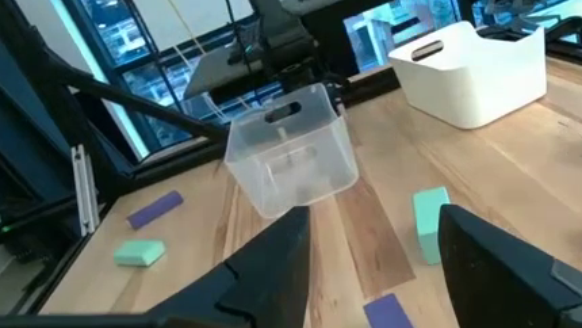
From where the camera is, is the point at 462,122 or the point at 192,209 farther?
the point at 192,209

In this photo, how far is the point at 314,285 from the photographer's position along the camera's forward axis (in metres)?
0.377

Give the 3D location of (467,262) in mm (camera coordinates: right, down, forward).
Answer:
(35, 20, 85)

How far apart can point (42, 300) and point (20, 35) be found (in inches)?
14.97

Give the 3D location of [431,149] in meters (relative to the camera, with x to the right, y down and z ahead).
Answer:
(0.165, -0.017, 0.500)

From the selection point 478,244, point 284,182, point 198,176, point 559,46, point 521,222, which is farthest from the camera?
point 198,176

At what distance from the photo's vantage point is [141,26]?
2940 millimetres

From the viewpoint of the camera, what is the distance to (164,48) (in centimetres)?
297.4

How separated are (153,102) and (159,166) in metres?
0.119

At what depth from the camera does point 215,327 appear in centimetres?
5.0

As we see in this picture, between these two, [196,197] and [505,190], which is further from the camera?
[196,197]

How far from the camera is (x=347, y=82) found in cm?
77.1

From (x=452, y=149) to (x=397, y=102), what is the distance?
0.219 metres

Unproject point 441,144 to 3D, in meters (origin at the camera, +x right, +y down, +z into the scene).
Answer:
(0.179, -0.023, 0.503)

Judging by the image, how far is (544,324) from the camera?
5.8 centimetres

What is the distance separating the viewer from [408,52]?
0.627m

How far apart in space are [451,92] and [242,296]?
0.471 meters

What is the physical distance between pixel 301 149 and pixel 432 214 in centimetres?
17.3

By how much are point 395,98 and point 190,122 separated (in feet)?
1.138

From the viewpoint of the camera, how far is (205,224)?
1.851 ft

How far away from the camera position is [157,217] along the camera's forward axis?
64.3cm

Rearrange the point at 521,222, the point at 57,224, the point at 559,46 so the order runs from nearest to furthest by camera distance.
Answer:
the point at 521,222 → the point at 559,46 → the point at 57,224

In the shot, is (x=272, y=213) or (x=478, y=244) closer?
(x=478, y=244)
